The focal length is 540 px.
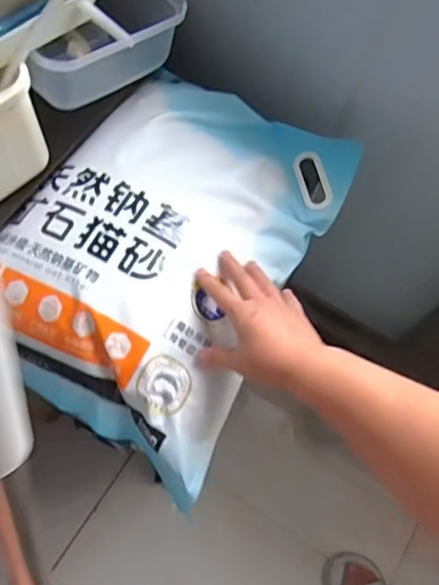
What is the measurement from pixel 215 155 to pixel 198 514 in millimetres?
1074

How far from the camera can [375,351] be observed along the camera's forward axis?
113.2cm

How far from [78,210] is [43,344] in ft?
0.461

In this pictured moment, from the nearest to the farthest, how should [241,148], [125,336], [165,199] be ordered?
[125,336], [165,199], [241,148]

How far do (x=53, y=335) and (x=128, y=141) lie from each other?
230mm

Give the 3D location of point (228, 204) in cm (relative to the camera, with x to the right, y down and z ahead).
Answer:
(1.0, -9.7, 59.8)

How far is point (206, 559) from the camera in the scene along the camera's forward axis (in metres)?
1.410

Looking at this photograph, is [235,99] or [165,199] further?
[235,99]

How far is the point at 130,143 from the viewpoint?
0.601 metres

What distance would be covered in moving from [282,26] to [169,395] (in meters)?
0.499

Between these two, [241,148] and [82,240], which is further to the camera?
[241,148]

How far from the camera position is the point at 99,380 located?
53.2 centimetres

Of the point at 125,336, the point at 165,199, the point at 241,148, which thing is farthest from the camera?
the point at 241,148

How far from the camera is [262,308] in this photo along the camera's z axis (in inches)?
19.65

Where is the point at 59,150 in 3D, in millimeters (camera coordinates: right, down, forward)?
(-177, -157, 603)

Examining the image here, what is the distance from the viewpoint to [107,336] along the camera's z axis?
20.35 inches

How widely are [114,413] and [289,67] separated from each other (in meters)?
0.515

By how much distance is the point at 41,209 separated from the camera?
0.570m

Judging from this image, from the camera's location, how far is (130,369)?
0.515 m

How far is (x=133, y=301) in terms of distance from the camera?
1.726 ft

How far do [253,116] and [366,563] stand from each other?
943mm

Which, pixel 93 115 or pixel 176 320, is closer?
pixel 176 320

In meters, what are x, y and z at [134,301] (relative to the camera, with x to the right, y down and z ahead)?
(-0.082, 0.009, 0.526)
